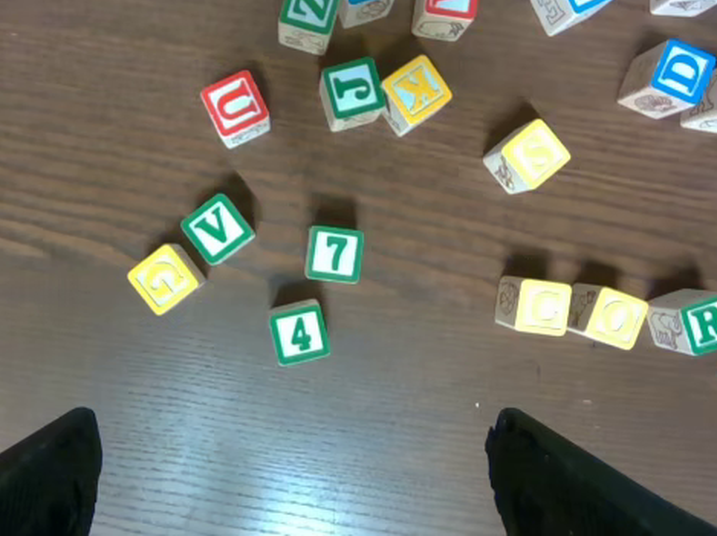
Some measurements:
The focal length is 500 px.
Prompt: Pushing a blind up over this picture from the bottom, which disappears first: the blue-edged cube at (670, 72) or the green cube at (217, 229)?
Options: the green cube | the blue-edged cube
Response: the green cube

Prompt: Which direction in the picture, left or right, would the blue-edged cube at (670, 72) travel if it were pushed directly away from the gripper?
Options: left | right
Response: right

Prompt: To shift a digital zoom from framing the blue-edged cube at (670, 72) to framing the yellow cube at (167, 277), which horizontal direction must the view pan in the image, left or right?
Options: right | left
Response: left

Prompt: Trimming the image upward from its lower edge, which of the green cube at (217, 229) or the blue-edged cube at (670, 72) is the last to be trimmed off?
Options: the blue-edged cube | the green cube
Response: the blue-edged cube

